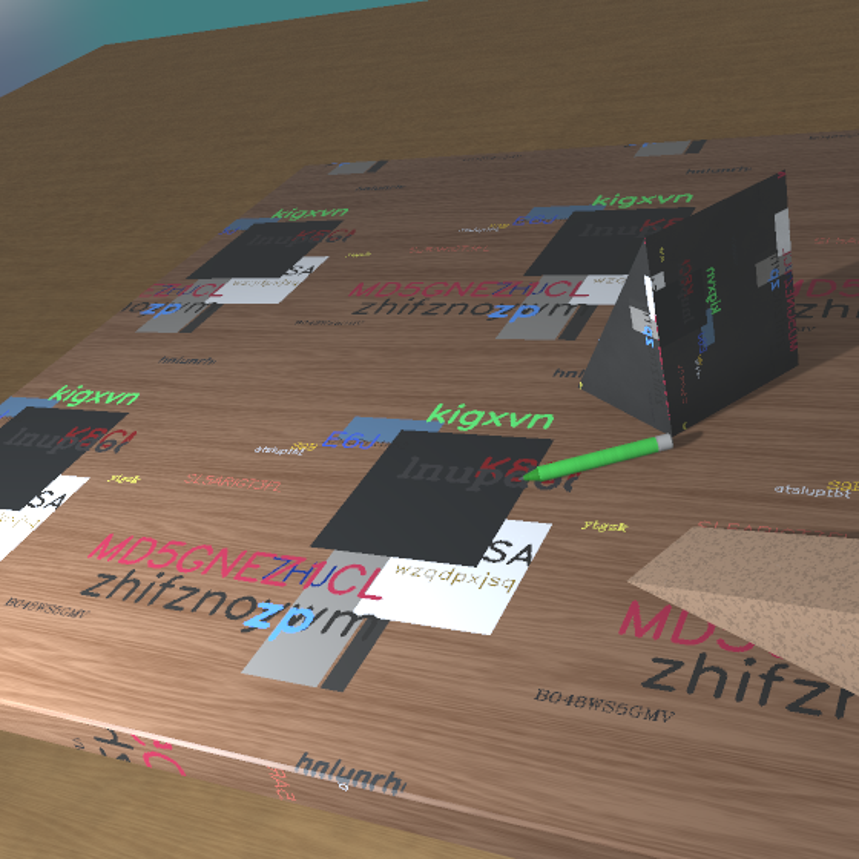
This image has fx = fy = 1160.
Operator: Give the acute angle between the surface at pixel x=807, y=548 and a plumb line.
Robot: 70 degrees.
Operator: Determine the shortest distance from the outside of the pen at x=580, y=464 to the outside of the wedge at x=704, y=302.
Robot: 0.3in.
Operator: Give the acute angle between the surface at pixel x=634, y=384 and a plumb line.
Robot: 0 degrees.
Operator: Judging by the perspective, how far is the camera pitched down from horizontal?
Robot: 31 degrees.
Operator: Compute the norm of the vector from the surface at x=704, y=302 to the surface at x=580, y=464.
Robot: 5.0in.
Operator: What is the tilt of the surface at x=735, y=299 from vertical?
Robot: 0 degrees.
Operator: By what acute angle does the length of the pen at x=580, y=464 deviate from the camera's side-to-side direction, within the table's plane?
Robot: 7 degrees.
